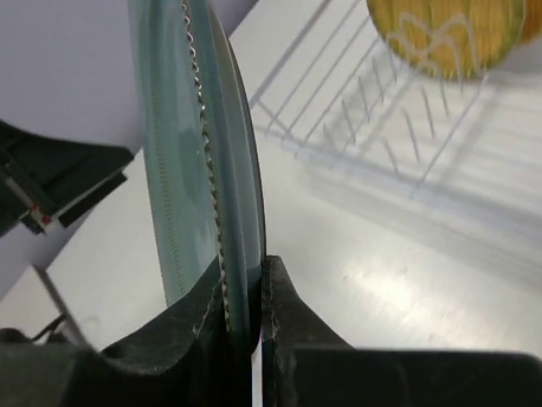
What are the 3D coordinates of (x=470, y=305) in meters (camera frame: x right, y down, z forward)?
(0.174, 0.089, 0.405)

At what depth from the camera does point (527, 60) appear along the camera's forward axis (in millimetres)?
488

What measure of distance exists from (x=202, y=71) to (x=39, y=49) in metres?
0.732

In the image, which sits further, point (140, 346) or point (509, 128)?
point (509, 128)

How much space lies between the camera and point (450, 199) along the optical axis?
46.2 centimetres

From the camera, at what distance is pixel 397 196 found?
49.8 cm

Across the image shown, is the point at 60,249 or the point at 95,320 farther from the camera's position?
the point at 60,249

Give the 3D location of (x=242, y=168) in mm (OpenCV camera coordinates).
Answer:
(-7, -8, 105)

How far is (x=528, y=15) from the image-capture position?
0.439m

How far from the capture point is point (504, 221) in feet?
1.387

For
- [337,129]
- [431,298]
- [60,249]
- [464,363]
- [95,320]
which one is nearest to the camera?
[464,363]

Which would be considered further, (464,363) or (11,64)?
(11,64)

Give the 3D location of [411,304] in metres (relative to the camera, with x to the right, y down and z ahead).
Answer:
(0.131, 0.095, 0.434)

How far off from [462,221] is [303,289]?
0.581 feet

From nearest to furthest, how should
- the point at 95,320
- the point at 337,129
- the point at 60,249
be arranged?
the point at 337,129
the point at 95,320
the point at 60,249

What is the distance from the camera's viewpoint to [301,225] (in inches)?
21.73

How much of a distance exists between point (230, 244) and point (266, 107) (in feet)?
2.011

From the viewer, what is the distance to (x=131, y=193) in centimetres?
79.0

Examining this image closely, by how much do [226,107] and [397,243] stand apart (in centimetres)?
40.1

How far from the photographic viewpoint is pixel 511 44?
0.450 m

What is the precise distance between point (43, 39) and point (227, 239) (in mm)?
745

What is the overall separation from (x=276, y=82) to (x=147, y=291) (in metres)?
0.365

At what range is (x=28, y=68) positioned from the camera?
711 mm
